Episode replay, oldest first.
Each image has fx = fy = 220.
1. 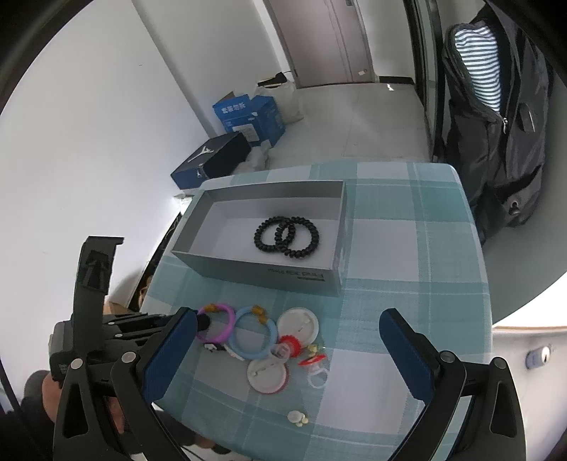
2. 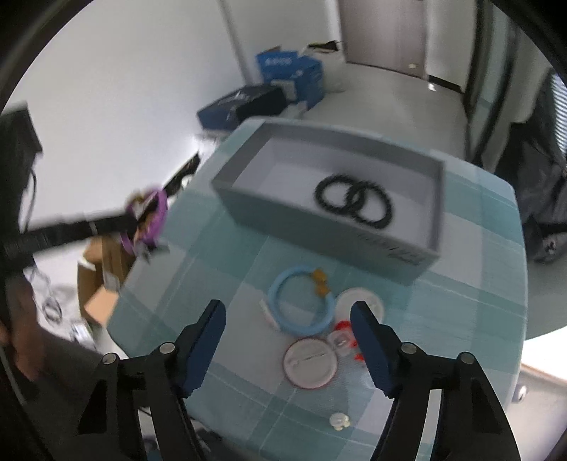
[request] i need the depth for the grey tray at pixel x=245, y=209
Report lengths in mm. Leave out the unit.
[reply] 182
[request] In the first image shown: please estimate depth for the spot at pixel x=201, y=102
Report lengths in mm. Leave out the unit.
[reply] 1020
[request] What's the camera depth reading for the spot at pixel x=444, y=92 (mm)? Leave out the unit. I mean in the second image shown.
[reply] 1155
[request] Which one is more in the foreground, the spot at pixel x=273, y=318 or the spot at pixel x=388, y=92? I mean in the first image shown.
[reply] spot at pixel x=273, y=318
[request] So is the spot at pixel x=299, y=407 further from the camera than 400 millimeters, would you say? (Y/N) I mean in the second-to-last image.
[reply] N
